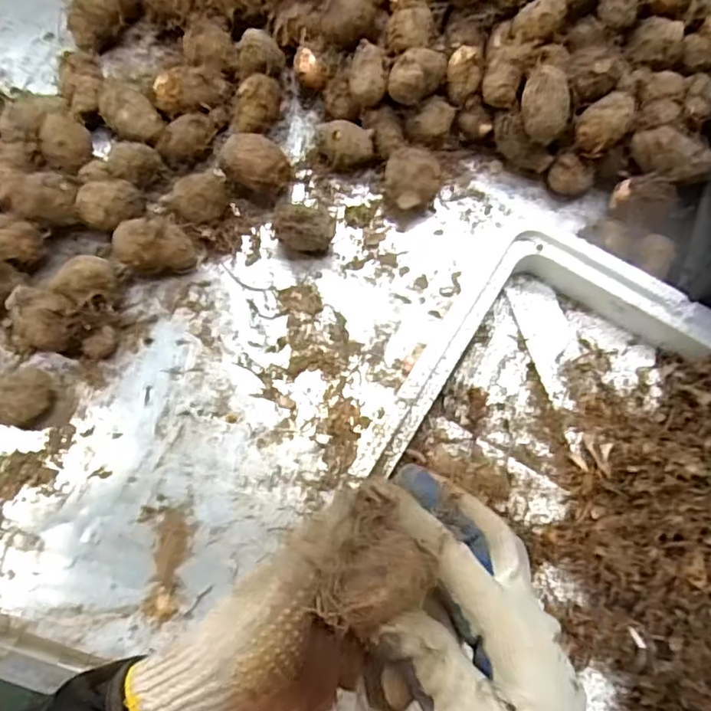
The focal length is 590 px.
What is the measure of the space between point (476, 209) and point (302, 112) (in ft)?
0.612

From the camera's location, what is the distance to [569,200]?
536mm

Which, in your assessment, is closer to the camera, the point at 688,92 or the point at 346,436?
the point at 346,436

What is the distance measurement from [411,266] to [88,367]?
27.9 cm

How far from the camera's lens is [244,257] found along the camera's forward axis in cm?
51.1

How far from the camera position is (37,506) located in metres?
0.448

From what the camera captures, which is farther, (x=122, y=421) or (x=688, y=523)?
(x=122, y=421)

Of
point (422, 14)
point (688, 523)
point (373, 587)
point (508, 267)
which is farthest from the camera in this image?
point (422, 14)

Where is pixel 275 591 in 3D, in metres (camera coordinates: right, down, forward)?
(-0.034, 0.100, 0.250)

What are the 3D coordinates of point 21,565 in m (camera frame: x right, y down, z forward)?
(-0.244, 0.154, 0.434)

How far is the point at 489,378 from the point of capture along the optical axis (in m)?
0.469

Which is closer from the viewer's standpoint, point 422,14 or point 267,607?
point 267,607

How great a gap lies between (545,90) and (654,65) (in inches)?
5.26

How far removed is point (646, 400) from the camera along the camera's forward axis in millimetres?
470

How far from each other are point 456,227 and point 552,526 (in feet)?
0.863

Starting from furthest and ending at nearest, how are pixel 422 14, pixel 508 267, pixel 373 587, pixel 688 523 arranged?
pixel 422 14 > pixel 508 267 > pixel 688 523 > pixel 373 587

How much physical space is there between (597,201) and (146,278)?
40.3 centimetres

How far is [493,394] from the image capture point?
1.528ft

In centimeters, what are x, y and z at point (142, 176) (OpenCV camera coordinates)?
(-18.2, -15.3, 50.6)

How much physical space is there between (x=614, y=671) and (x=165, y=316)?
0.427 m

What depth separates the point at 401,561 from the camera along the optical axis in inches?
9.46

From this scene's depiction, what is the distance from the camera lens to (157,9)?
1.795ft

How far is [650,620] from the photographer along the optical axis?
15.35 inches
